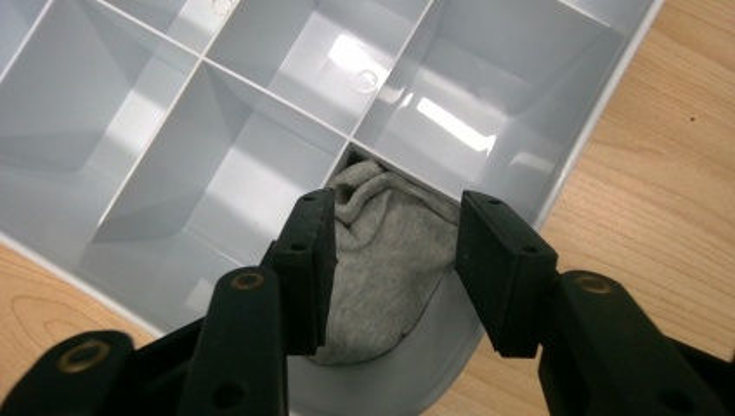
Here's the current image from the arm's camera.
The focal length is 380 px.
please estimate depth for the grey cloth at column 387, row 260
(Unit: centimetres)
16.3
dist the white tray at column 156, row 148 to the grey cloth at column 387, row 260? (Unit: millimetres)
100
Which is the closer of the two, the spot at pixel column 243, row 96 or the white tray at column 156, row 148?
white tray at column 156, row 148
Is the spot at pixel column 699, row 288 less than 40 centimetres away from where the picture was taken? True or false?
True.
